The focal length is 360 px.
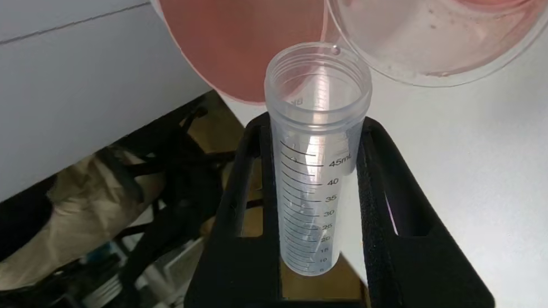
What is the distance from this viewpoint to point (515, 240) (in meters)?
0.260

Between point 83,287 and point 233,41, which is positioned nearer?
point 233,41

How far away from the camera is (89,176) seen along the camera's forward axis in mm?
1058

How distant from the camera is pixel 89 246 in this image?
3.603 feet

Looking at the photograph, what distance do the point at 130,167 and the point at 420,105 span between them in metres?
0.923

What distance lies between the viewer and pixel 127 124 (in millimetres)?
715

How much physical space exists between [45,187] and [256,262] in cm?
112.8

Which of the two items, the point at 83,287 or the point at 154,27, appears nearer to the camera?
the point at 154,27

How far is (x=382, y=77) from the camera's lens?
267 mm

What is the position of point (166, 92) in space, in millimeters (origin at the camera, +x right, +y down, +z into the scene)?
(-215, -124, 725)

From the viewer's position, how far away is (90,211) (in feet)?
3.438

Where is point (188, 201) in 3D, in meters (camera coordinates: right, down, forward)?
(-0.269, 0.149, 1.158)

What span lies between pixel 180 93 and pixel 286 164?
71.2cm

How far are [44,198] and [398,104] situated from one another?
3.425 ft

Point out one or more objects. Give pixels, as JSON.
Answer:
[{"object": "clear graduated test tube", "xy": [314, 180]}]

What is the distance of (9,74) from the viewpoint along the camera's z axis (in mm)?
368

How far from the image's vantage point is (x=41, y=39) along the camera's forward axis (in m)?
0.356

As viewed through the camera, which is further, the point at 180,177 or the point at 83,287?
the point at 83,287
